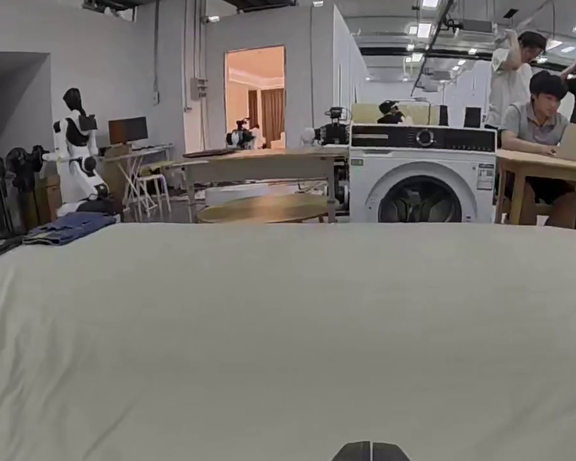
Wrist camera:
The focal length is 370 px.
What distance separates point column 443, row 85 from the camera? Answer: 755 centimeters.
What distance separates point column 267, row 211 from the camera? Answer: 190 centimeters.
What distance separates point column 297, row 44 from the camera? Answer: 598 centimeters.
